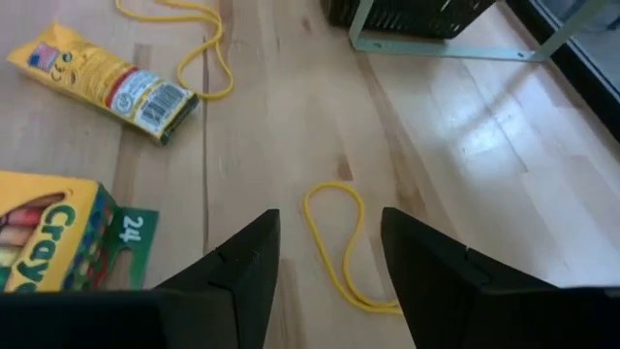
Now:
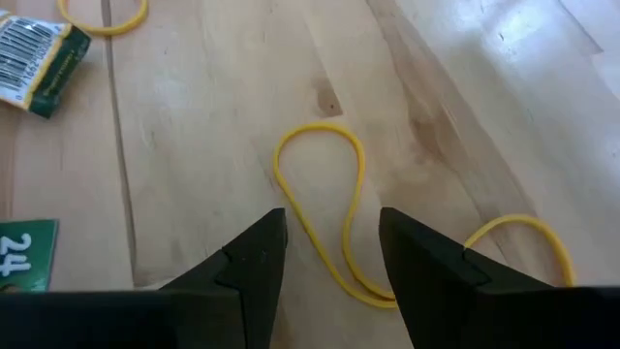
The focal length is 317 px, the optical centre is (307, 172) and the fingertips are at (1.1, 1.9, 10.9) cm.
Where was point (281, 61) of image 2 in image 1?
[316, 138]
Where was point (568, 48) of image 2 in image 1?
[507, 166]
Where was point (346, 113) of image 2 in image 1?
[355, 180]
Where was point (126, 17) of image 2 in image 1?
[218, 89]
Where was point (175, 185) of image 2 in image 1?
[238, 205]
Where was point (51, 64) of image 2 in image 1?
[178, 113]
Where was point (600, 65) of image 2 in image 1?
[526, 181]
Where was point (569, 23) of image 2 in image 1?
[509, 150]
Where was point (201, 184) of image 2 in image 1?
[255, 208]
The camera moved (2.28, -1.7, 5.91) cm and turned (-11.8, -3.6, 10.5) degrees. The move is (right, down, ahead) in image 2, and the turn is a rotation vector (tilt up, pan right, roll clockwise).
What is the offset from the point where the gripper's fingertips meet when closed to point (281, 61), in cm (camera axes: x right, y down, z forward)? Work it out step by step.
In image 1: (316, 138)
Lens distortion: small
Without the rotation = (316, 138) rotated by (11.8, 3.6, -10.5) degrees = (324, 67)
Disparity in x = 324 - 281 = 43 px
Pixels from centre = 324 - 307 = 17 px
Depth = (focal length * move right - pixels from centre * move ahead) / disparity = (317 * 2.28 - 17 * 5.91) / 43 = (722.76 - 100.47) / 43 = 622.29 / 43 = 14.5 cm
Right of the camera = (x - centre x) * depth / focal length = (281 - 307) * 14.5 / 317 = -1.2 cm
Down from the camera = (y - centre y) * depth / focal length = (61 - 172) * 14.5 / 317 = -5.1 cm
From the fingertips = (right, down, depth) - fingertips = (-1.2, -5.1, 14.5) - (1.1, 1.9, 10.9) = (-2.3, -7.0, 3.6) cm
Would the fingertips close on that exact spot? no
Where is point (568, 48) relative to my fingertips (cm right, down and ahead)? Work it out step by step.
In image 1: (507, 166)
Lens distortion: small
Without the rotation = (507, 166) rotated by (11.8, 3.6, -10.5) degrees = (533, 56)
Disparity in x = 533 - 568 = -35 px
Pixels from centre = 533 - 307 = 226 px
Depth = (focal length * move right - pixels from centre * move ahead) / disparity = (317 * 2.28 - 226 * 5.91) / (-35) = (722.76 - 1335.66) / (-35) = -612.9 / (-35) = 17.5 cm
Right of the camera ~ 14.6 cm
Down from the camera ~ -7.0 cm
From the fingertips = (right, down, depth) - fingertips = (14.6, -7.0, 17.5) - (1.1, 1.9, 10.9) = (13.5, -8.9, 6.6) cm
Would the fingertips close on that exact spot? no
